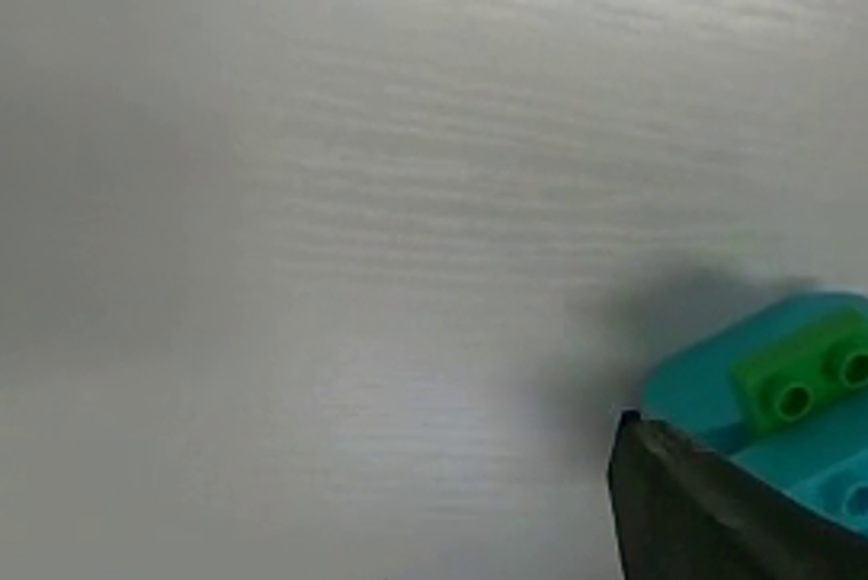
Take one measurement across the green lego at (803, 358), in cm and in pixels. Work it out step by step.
True span ~ 1.8 cm
Opposite edges: (790, 333), (827, 404)
Apparent span = sqrt((827 - 790)**2 + (404 - 333)**2) = 80 px
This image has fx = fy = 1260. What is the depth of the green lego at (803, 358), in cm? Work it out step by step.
Distance from the camera = focal length * true span / apparent span = 1260 * 1.8 / 80 = 28.4 cm
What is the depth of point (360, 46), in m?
0.28
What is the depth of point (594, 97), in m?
0.29
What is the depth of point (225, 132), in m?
0.28
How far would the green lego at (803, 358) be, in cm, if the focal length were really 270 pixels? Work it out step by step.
Distance from the camera = focal length * true span / apparent span = 270 * 1.8 / 80 = 6.1 cm
